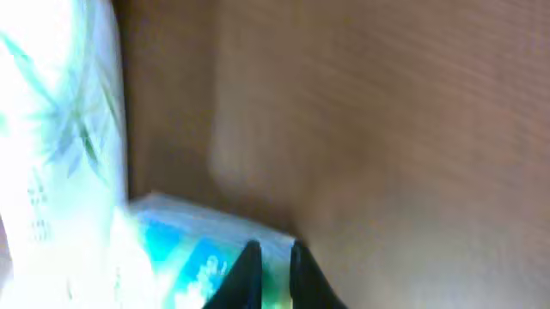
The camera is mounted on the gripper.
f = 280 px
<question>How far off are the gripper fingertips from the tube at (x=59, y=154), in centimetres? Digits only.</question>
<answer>8.3</answer>
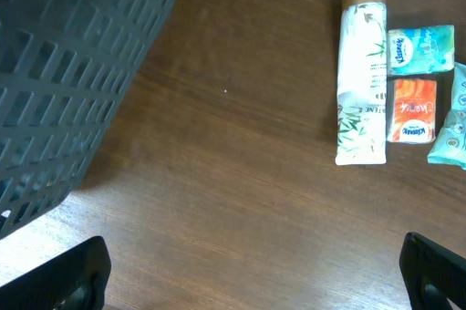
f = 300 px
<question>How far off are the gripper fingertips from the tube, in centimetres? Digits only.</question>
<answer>29.2</answer>
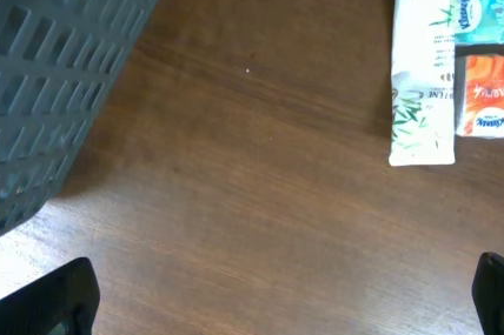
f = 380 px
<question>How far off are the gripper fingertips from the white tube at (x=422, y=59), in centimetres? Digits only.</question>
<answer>28.9</answer>
